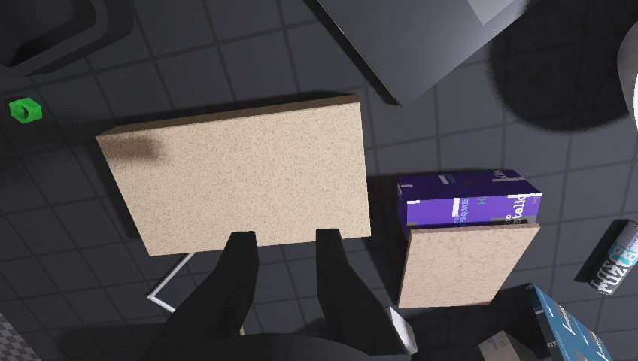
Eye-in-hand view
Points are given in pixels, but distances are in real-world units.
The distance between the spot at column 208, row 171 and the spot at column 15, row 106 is 5.9 inches.
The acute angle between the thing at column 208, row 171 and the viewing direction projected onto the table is 77°.
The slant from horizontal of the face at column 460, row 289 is 20°.
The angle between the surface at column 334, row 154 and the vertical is 90°.
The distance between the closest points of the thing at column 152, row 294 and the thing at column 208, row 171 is 0.5 inches.
